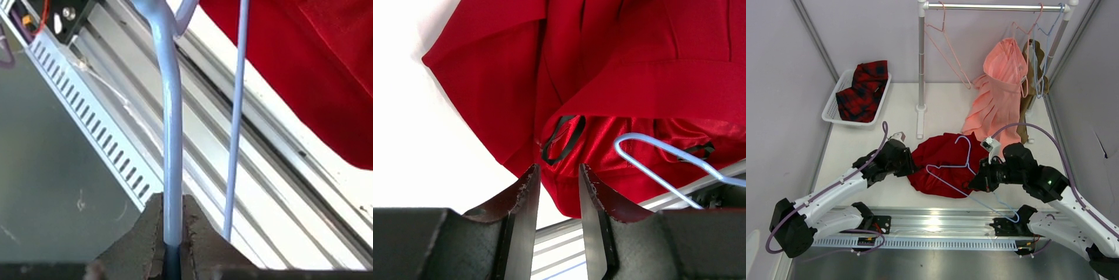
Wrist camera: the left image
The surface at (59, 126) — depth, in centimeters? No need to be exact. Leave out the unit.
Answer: 49
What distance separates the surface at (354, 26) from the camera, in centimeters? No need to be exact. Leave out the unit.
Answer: 28
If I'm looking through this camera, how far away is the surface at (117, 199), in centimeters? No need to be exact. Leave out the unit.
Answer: 44
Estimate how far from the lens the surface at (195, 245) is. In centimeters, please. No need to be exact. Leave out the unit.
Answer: 9
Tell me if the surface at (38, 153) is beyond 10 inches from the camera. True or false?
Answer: True.
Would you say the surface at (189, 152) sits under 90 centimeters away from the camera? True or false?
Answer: True.
